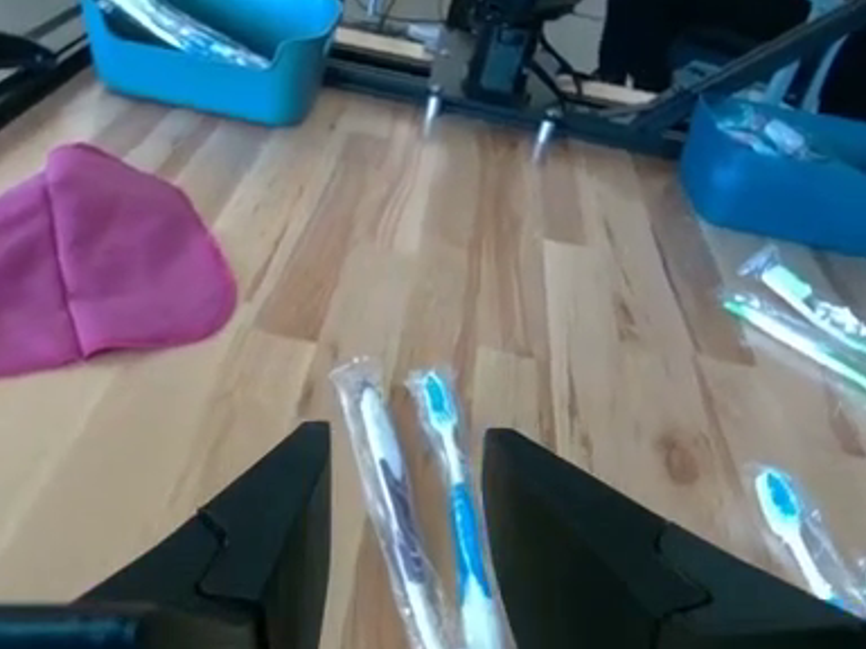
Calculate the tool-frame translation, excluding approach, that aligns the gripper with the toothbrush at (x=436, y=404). right: 3.5 cm / down: 9.7 cm
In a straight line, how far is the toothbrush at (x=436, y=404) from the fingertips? 25.7 cm
